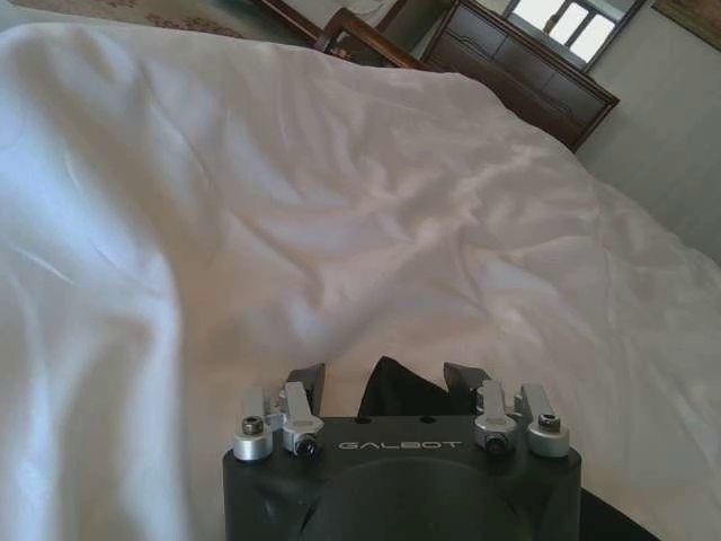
<question>Determine whether the spot at (295,353) or the spot at (570,136) is closer to the camera.
A. the spot at (570,136)
B. the spot at (295,353)</question>
<answer>B</answer>
<question>Determine whether the spot at (283,263) or the spot at (608,232) is closer to the camera.
A. the spot at (283,263)
B. the spot at (608,232)</question>
<answer>A</answer>
<question>Determine whether the spot at (145,175) or the spot at (517,265) is closer to the camera.
A. the spot at (145,175)
B. the spot at (517,265)</question>
<answer>A</answer>
<question>What's the depth to the spot at (309,356)?
A. 8 inches
B. 5 inches
C. 13 inches
D. 4 inches</question>
<answer>A</answer>
<question>How long would a straight line from the spot at (145,175) to the spot at (309,356) be?
A. 5 inches
B. 3 inches</question>
<answer>A</answer>
